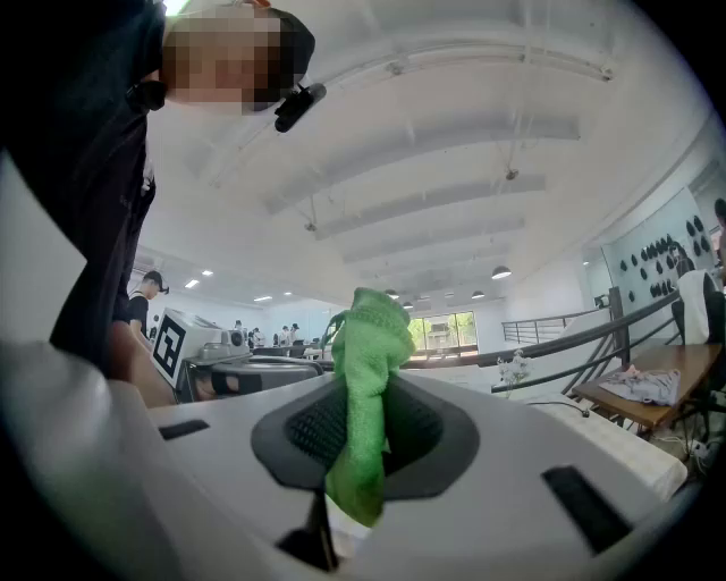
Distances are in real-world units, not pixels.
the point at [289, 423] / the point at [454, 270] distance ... 6.0 metres
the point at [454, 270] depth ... 5.3 metres
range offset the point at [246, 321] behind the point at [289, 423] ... 4.4 metres
